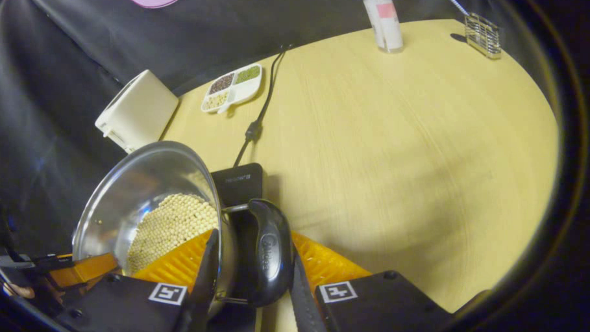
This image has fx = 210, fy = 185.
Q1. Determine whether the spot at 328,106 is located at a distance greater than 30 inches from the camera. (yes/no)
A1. No

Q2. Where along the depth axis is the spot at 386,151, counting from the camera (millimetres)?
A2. 254 millimetres

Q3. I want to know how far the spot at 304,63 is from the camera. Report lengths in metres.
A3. 0.444 metres

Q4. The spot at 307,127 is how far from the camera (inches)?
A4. 12.8 inches

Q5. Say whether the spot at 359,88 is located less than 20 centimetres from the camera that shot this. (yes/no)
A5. No

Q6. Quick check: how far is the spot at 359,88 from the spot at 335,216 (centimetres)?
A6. 24.5 centimetres

